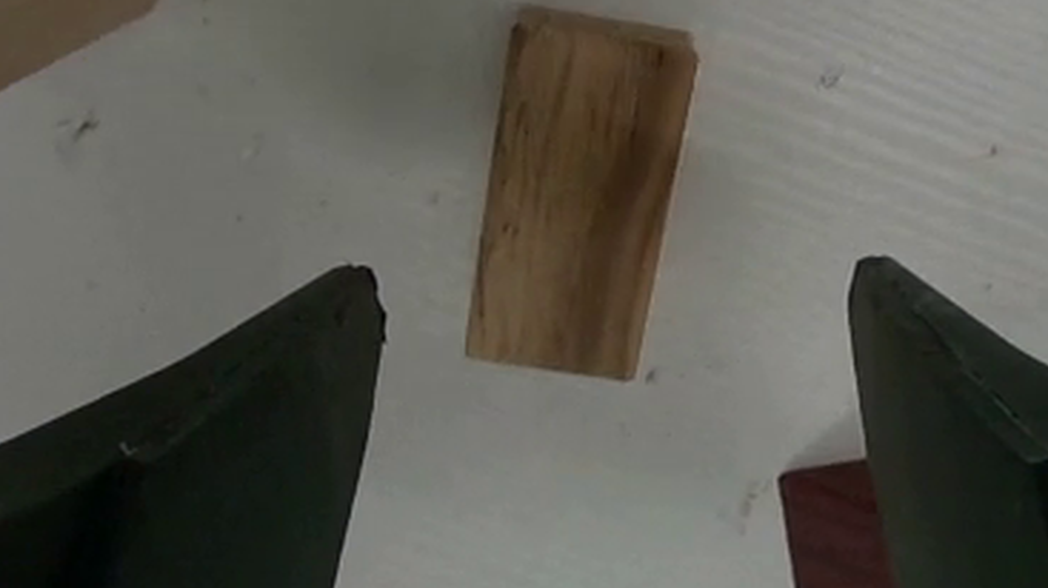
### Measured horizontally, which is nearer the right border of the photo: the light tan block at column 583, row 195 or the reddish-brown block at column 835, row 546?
the reddish-brown block

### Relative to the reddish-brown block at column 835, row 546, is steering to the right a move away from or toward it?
toward

